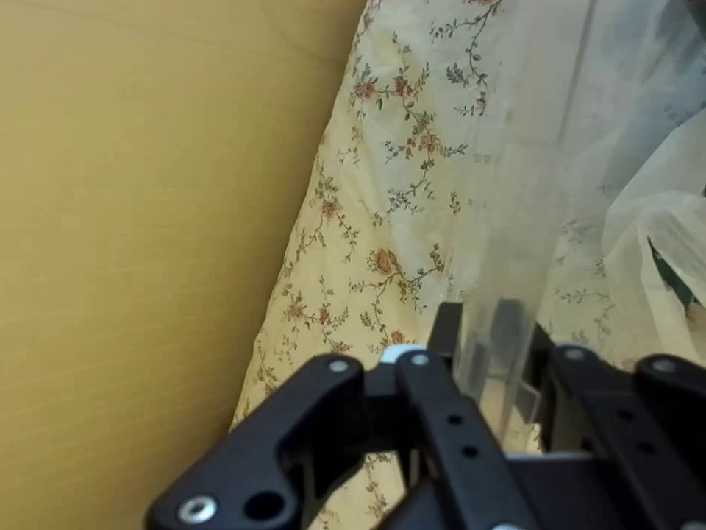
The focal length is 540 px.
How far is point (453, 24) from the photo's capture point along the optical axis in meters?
0.606

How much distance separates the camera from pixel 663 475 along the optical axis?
3.13 inches

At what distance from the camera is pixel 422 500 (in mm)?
86

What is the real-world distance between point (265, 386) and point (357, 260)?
1.155 ft

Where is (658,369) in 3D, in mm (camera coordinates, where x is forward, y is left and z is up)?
(120, -70, -24)

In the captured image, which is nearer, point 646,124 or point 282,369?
point 646,124

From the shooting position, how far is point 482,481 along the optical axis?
0.079 m

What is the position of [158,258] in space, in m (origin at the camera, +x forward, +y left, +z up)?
(0.981, 0.345, 0.012)

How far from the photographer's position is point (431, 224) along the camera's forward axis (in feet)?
2.231

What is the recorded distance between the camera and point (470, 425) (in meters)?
0.095

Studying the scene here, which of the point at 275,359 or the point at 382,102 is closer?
the point at 382,102

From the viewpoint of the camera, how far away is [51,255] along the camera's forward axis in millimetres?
857

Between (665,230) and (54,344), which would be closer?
(665,230)

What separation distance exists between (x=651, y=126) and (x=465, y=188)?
216 millimetres

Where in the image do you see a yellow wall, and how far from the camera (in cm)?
(93, 258), 90.5 cm

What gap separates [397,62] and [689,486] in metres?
0.653

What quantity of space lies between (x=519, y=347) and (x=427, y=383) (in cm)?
3.1

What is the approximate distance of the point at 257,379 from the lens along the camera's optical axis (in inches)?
39.49
